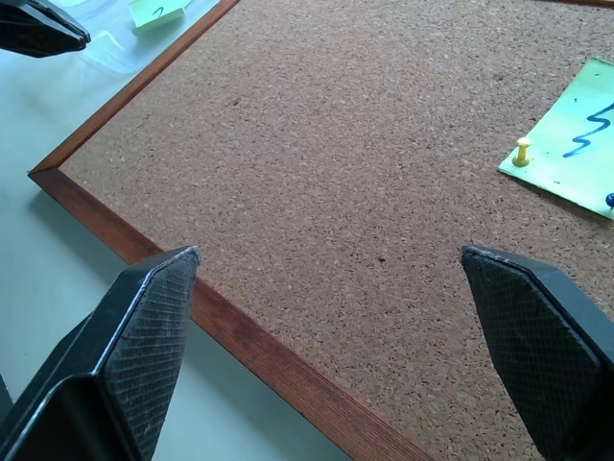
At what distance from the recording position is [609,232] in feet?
0.50

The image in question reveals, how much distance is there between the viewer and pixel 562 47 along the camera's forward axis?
0.21 meters

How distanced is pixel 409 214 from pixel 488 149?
0.05 meters

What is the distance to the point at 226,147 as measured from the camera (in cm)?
24.1

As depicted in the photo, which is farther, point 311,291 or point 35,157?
point 35,157

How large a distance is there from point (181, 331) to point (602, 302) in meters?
0.15

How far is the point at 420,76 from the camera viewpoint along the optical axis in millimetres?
227

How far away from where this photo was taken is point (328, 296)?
6.73 inches

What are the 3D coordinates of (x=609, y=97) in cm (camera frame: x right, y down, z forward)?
(15.1, -6.5, 18.2)

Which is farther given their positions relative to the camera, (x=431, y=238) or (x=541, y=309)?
(x=431, y=238)

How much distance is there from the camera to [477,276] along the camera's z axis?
9.3 centimetres

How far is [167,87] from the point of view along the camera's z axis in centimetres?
29.1

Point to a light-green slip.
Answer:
(158,12)

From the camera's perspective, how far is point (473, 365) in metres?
0.14

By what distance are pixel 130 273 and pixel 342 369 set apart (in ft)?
0.34

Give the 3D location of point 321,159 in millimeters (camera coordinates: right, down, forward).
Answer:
(11, -40, 215)

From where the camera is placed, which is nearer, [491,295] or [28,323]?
[491,295]

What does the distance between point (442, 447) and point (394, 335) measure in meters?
0.04
